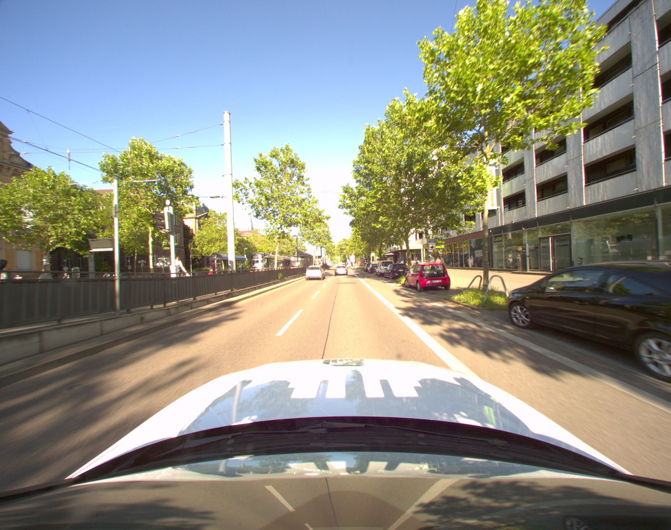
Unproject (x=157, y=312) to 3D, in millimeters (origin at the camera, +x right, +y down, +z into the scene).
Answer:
(-4842, 1288, 6651)

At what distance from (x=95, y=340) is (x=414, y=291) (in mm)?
11904

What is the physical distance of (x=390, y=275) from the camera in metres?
22.8

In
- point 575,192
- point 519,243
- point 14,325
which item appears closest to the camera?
point 14,325

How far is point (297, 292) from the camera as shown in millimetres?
13614

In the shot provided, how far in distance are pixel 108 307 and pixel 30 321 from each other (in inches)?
53.9

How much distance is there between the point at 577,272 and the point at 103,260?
5591cm

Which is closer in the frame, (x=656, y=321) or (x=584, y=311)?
(x=656, y=321)

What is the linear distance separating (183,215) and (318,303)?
2029cm

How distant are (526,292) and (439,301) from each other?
4263mm

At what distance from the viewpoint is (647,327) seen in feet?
10.9

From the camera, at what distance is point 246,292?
41.7 ft

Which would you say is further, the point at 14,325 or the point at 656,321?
the point at 14,325

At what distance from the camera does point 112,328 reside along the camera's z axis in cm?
536

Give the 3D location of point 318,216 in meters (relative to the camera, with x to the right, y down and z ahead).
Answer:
(-1.94, -4.03, 22.10)

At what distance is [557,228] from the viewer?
18865mm

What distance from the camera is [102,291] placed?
5.31 meters

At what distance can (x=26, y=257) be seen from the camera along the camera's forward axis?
3072 centimetres

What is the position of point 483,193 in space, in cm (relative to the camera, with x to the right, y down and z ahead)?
(500, -243, 876)

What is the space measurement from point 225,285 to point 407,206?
12.1 metres

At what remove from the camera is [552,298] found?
4733 mm

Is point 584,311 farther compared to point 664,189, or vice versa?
point 664,189

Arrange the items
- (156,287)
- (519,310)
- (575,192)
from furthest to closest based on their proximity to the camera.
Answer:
(575,192), (156,287), (519,310)
